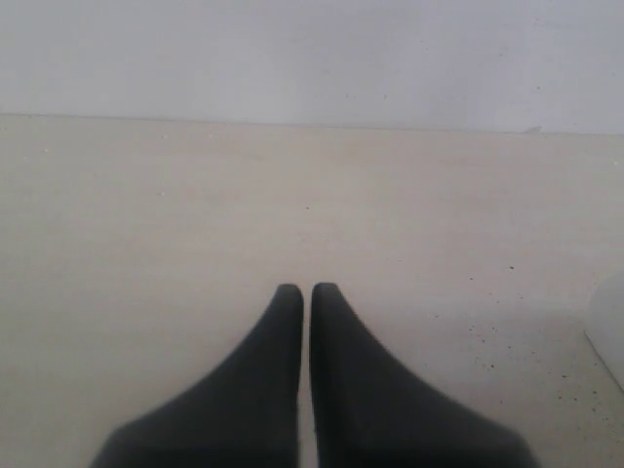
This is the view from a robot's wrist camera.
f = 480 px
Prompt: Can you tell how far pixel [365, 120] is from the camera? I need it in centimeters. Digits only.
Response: 64.1

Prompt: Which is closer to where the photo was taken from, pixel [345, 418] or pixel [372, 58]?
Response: pixel [345, 418]

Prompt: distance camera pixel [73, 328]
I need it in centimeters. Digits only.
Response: 33.1

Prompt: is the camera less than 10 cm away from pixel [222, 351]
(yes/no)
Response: no

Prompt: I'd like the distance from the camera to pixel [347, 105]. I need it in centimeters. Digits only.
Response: 63.2

